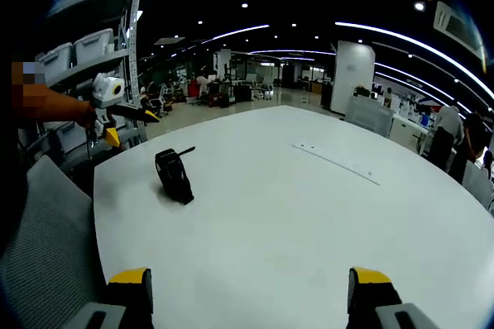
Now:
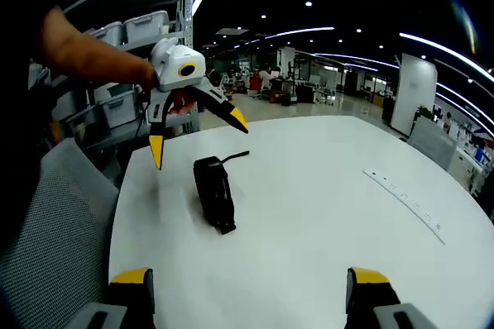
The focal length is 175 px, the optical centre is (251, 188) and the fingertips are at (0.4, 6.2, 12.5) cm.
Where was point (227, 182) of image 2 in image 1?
[183, 167]
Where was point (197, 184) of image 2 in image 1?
[159, 174]
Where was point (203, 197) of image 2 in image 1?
[166, 181]
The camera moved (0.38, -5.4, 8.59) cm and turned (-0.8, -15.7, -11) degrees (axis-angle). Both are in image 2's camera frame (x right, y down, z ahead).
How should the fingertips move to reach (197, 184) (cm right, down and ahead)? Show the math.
Same point in image 1: (159, 174)
Lens distortion: too large to triangulate
Depth by eye ≈ 26.5 cm
Right of the camera ≈ -8.4 cm
Down from the camera ≈ -0.6 cm
Offset = (right, down, depth) - fingertips = (-8.4, -0.6, 26.5) - (0.4, 6.2, 12.5) = (-8.8, -6.8, 14.0) cm
Between the fingers? no
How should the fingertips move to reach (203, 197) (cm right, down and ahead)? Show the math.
Same point in image 1: (166, 181)
Lens distortion: too large to triangulate
Depth by eye ≈ 25.7 cm
Right of the camera ≈ -7.2 cm
Down from the camera ≈ 1.4 cm
Offset = (right, down, depth) - fingertips = (-7.2, 1.4, 25.7) - (0.4, 6.2, 12.5) = (-7.6, -4.8, 13.2) cm
Between the fingers? no
